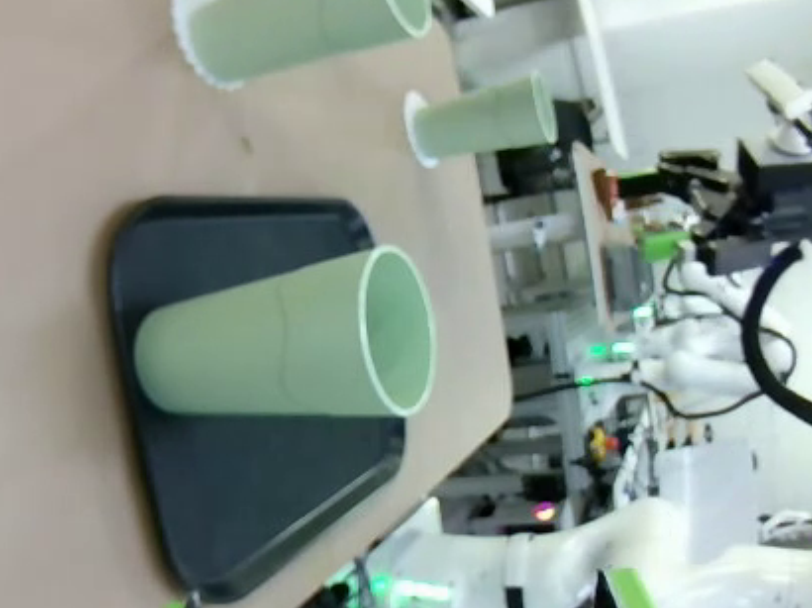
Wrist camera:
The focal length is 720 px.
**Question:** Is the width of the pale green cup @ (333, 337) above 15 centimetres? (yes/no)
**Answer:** no

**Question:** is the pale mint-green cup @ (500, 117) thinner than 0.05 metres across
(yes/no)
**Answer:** no

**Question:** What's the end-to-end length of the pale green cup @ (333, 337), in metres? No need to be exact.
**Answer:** ~0.17 metres

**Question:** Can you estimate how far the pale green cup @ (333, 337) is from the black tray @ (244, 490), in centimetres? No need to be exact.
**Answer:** ~20 centimetres

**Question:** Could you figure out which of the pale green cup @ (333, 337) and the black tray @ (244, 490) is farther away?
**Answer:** the black tray

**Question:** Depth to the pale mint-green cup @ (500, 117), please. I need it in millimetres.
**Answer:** ~774 millimetres

